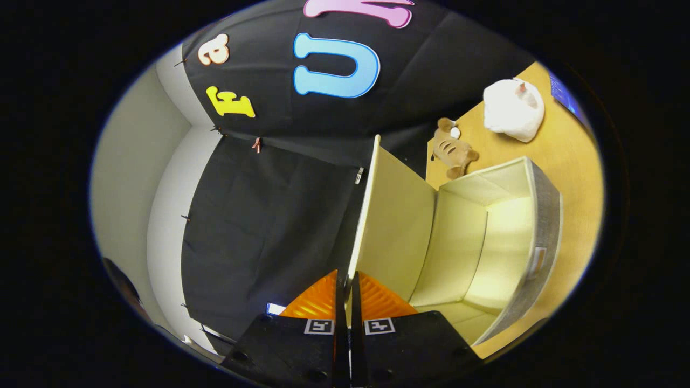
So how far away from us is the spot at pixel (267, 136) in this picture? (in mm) 1037
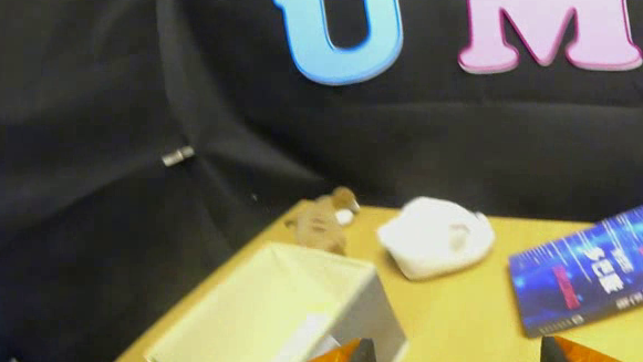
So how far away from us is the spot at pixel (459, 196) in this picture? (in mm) 795
